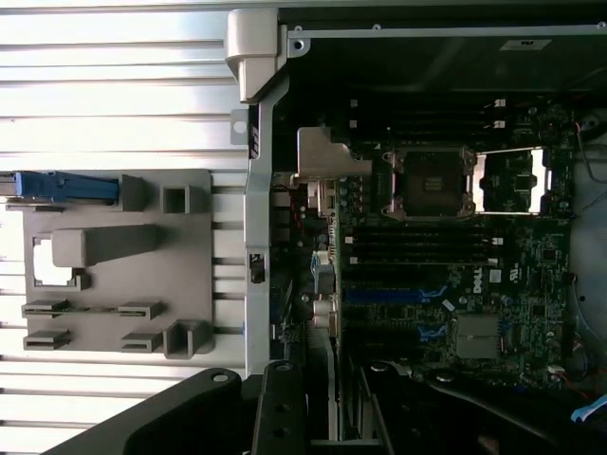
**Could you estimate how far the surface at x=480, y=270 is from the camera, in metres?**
0.386 metres

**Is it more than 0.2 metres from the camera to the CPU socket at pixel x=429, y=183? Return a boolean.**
true

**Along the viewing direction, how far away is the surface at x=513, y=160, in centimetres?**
37.8 centimetres

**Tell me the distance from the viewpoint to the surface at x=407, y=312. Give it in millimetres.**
393 millimetres

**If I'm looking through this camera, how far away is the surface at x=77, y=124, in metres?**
0.420 metres

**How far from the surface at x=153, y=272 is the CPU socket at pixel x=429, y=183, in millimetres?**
315 millimetres

